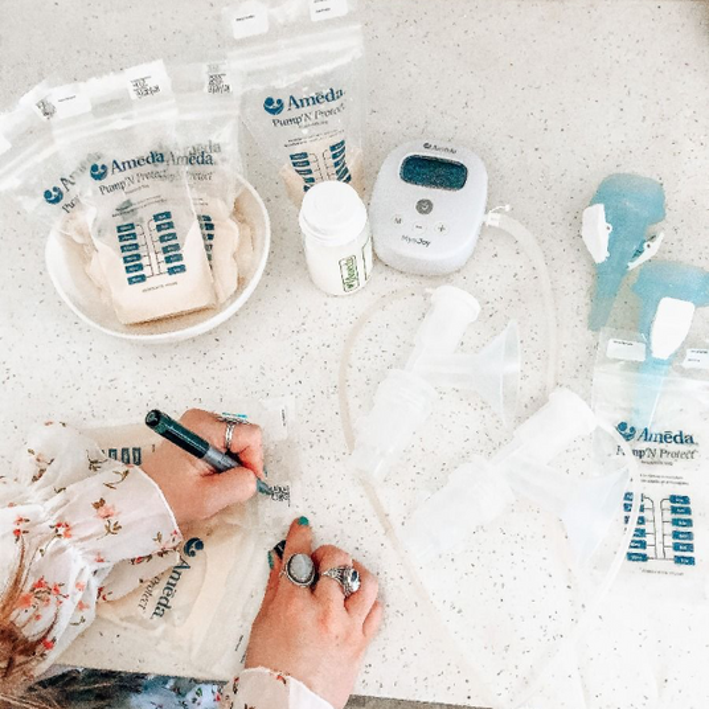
[INFO] the white ceramic bowl near (x=169, y=326) distance from the breast milk storage bag near (x=140, y=197): 9.4 cm
[INFO] lens-to-breast milk storage bag near (x=140, y=197) distance: 87.7 cm
[INFO] the white ceramic bowl physical width: 14.8 cm
[INFO] sensor-to-white ceramic bowl distance: 88.9 cm
